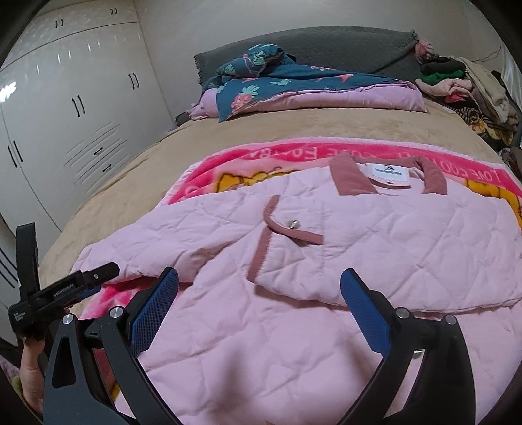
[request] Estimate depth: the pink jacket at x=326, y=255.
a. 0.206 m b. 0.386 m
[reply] a
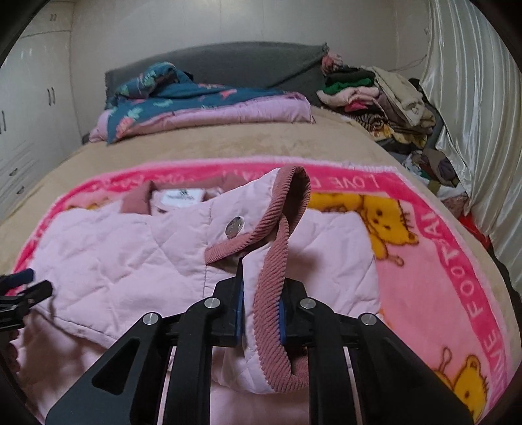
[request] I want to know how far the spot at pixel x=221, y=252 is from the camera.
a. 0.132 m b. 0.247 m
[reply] a
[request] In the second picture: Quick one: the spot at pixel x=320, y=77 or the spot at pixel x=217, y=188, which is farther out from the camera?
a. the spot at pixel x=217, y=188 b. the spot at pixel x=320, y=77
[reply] b
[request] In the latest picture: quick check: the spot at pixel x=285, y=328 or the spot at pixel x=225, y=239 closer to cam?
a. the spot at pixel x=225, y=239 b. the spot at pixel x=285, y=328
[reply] b
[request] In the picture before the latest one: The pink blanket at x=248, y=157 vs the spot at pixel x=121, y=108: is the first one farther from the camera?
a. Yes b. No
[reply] b
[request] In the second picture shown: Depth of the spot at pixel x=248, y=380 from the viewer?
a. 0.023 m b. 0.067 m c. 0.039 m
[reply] b
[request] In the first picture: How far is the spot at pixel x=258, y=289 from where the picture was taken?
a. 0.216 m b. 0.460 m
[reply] a
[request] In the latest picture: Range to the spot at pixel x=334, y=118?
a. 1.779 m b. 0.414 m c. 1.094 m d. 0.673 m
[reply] c
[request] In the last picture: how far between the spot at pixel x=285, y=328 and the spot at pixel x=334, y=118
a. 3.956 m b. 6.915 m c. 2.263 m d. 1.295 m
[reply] d
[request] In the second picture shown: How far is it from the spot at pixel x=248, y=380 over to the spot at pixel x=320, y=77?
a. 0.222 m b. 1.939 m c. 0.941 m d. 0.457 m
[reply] b
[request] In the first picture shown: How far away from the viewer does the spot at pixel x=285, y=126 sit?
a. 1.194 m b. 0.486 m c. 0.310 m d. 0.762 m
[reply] d
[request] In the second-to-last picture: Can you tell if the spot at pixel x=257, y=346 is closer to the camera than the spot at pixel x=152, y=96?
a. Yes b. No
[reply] a
